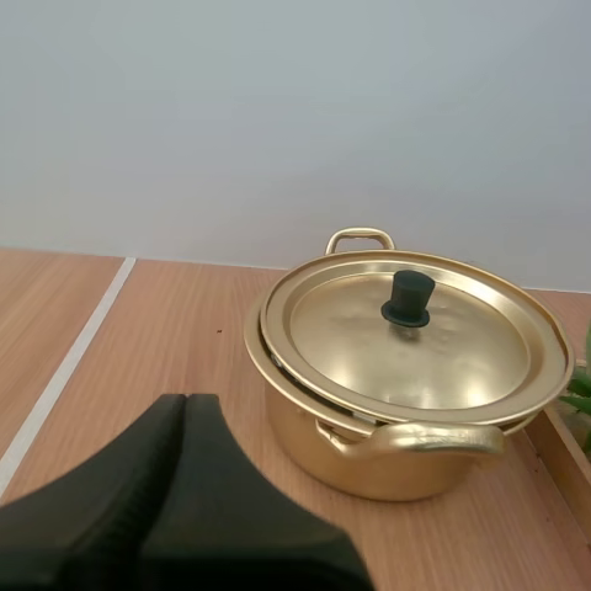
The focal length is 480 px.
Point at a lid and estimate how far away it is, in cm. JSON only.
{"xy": [437, 341], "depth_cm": 26.1}
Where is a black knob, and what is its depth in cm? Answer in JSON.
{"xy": [405, 310], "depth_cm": 26.7}
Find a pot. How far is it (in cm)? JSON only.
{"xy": [381, 442], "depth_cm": 19.2}
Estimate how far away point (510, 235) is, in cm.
44.9
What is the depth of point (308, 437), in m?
0.246
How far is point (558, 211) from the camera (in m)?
0.431
